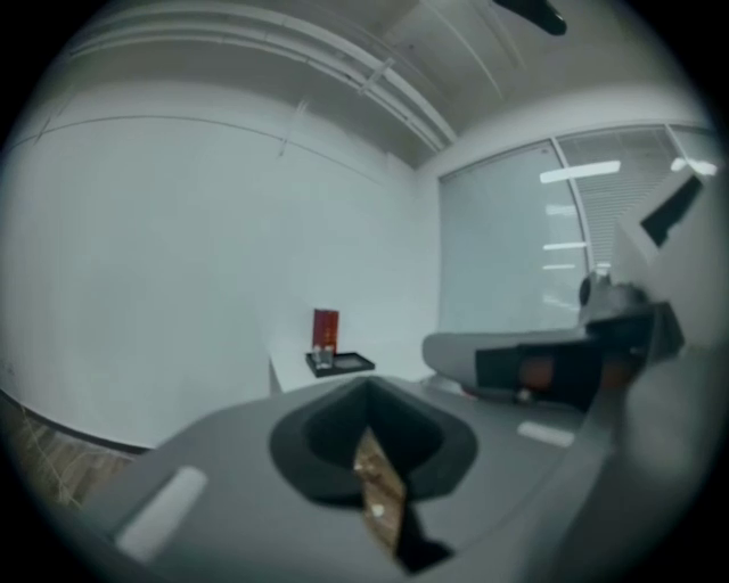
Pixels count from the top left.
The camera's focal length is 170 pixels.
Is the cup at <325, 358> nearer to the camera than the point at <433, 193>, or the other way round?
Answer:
The cup at <325, 358>.
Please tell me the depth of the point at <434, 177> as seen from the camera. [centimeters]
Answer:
Approx. 146.1 centimeters.
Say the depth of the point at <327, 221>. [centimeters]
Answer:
Approx. 108.1 centimeters.
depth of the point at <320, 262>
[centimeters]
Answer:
Approx. 105.9 centimeters.
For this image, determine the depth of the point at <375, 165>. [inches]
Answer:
Approx. 52.5 inches.
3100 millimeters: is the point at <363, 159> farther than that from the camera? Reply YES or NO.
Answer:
NO.
